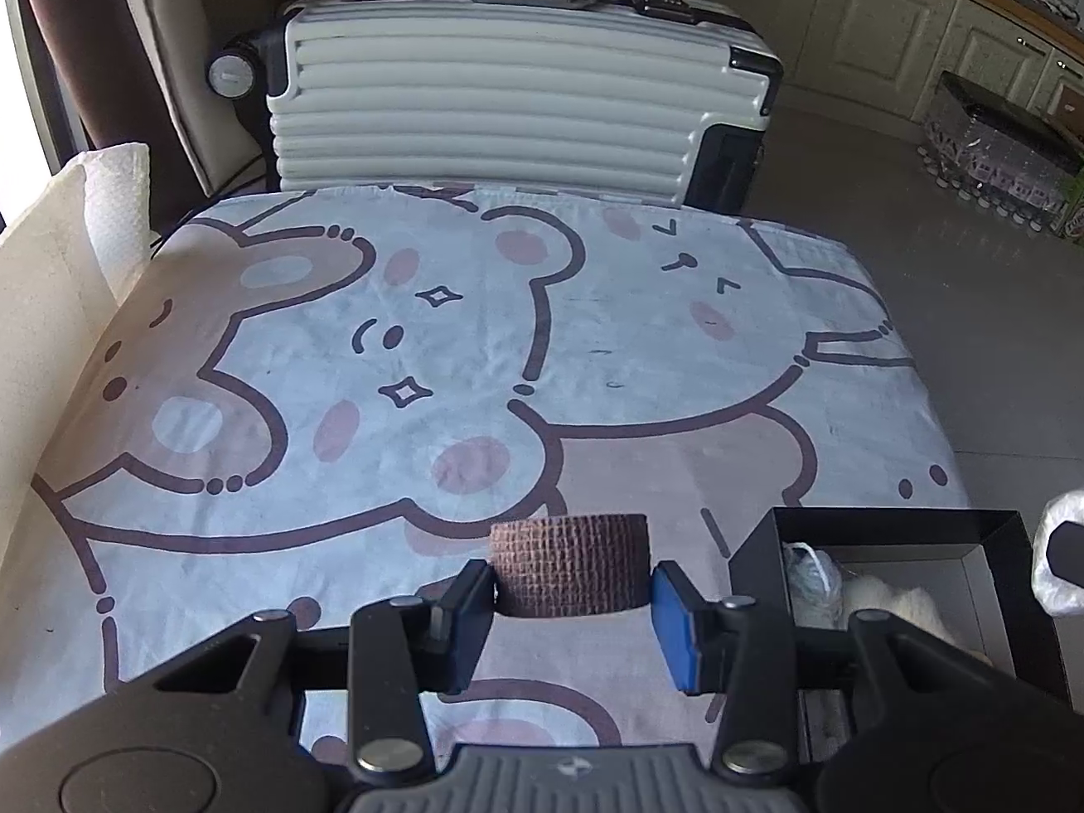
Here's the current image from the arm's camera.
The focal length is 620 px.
Would the white ribbed suitcase at (599, 90) slide through a gap that the brown bandage roll only barely fits through?
no

At the same distance, could all of the white ribbed suitcase at (599, 90) be captured in a frame sized to just contain the brown bandage roll?
no

